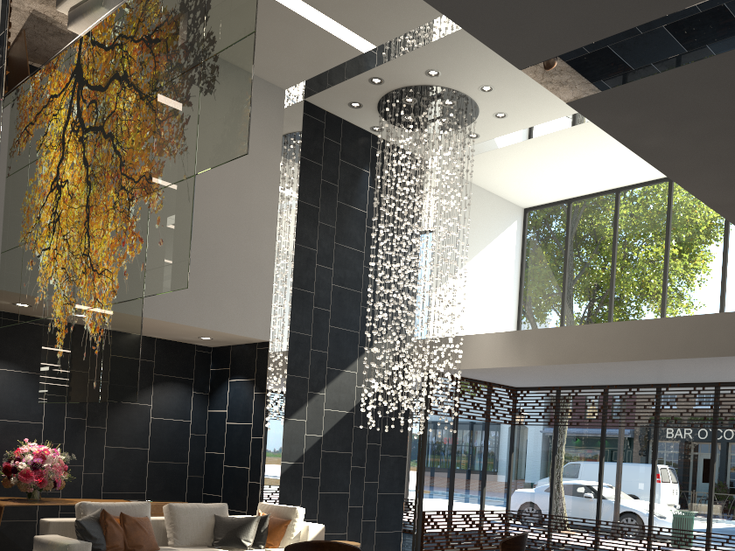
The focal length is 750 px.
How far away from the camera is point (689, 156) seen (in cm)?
336

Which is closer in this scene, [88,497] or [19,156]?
[19,156]

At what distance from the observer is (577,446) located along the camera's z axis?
11831 mm

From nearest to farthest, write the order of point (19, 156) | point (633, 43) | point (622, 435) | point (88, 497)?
point (633, 43), point (19, 156), point (88, 497), point (622, 435)

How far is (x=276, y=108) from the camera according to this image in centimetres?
1009

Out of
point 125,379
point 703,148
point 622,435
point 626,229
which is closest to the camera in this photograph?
point 703,148

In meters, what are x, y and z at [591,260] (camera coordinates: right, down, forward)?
(3.63, -0.24, 12.51)

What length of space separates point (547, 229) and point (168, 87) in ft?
32.2

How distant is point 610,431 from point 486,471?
6.91 ft

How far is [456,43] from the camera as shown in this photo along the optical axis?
29.1ft

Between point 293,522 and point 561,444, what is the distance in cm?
602

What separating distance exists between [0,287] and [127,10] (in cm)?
229

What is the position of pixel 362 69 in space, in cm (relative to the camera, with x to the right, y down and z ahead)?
(-4, -232, 959)

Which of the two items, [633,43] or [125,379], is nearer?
[633,43]

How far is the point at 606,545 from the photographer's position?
1099 cm

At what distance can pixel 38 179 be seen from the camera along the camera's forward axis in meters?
5.58

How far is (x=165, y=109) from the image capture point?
14.3 ft

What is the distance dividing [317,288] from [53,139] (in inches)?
197

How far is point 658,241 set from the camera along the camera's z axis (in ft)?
38.5

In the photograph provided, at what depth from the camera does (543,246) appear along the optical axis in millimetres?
13248

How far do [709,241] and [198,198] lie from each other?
7.18 metres

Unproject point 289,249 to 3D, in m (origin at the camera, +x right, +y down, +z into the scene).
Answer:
(-0.99, -0.30, 9.92)

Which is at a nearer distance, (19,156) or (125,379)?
(125,379)
